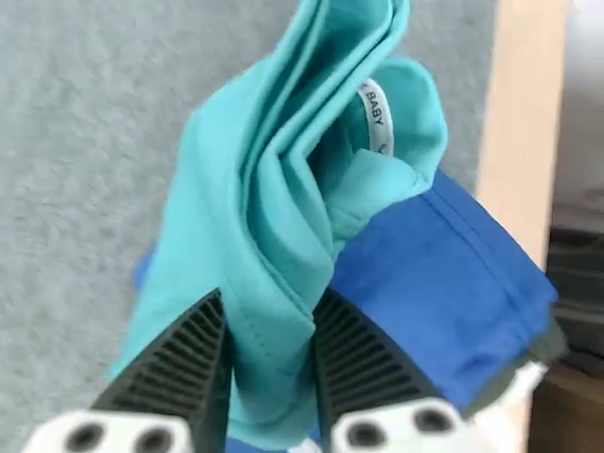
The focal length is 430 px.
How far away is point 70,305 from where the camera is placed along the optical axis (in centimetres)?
27.4

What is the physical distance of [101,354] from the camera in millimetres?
265

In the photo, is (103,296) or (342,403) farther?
(103,296)

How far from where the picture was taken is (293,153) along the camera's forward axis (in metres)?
0.099

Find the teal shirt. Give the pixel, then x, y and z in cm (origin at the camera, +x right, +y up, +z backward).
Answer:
[275, 189], at (-0.5, 0.8, -10.1)

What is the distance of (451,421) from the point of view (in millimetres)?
75

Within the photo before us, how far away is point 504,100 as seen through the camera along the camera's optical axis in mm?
303

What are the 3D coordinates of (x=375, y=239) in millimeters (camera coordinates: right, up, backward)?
(44, -10, -241)

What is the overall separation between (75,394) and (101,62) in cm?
21.7

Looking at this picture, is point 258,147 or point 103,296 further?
point 103,296

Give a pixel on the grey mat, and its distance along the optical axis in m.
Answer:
(76, 142), 0.290 m

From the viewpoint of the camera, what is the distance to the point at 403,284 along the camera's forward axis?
237mm

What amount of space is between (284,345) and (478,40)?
275mm

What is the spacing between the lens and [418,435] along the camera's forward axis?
0.072m

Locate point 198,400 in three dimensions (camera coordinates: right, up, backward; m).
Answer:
(-0.020, -0.036, -0.086)

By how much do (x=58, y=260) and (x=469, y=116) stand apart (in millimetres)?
291

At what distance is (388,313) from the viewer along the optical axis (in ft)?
0.775

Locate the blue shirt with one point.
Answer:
(444,284)

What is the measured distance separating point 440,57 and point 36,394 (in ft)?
1.122

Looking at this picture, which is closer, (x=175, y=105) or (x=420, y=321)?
(x=420, y=321)
